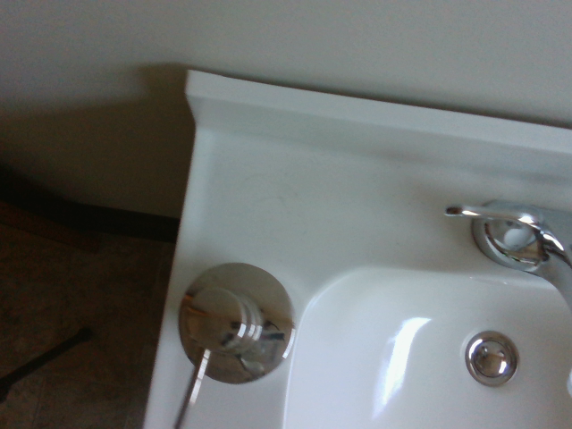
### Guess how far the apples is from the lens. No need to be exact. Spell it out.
not visible

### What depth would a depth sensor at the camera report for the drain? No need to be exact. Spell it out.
fifty-five centimetres

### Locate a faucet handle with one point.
x=508, y=235

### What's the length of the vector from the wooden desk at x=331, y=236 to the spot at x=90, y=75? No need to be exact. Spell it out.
can't see any wooden desk

